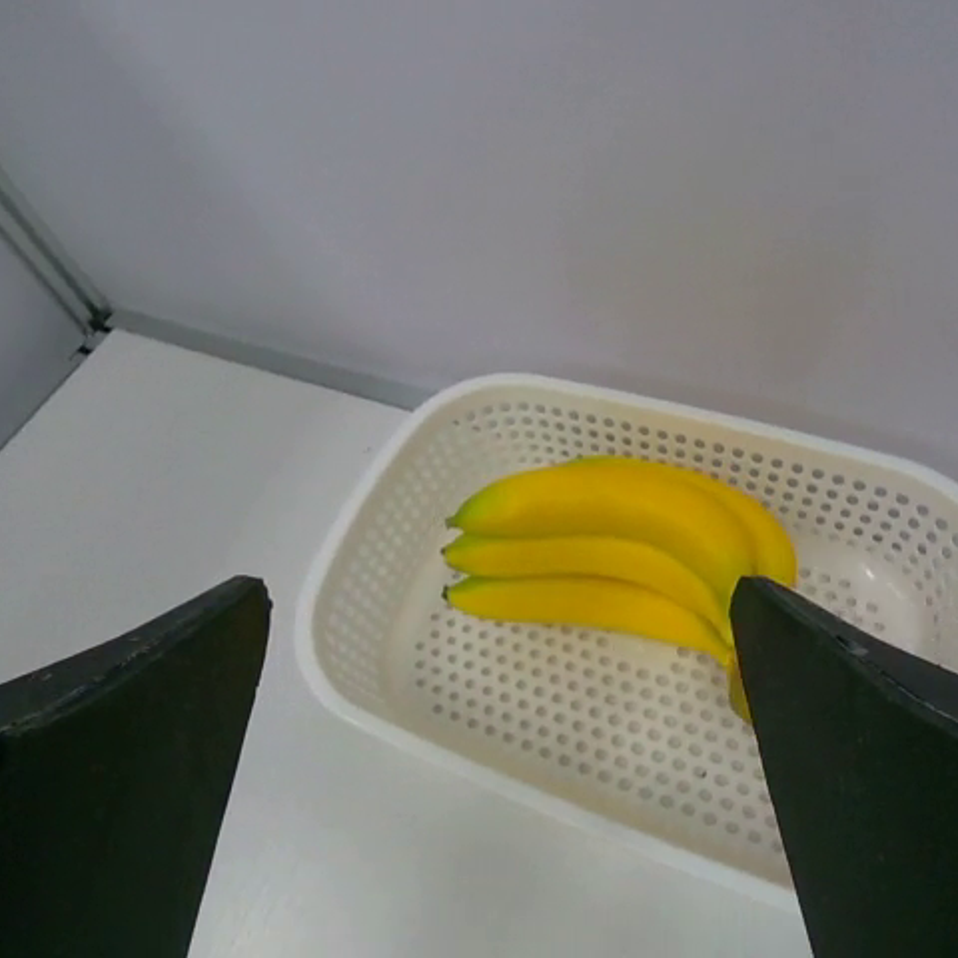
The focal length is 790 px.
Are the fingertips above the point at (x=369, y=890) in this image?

Yes

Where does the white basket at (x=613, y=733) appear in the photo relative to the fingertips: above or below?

Below

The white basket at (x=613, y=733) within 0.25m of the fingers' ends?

No

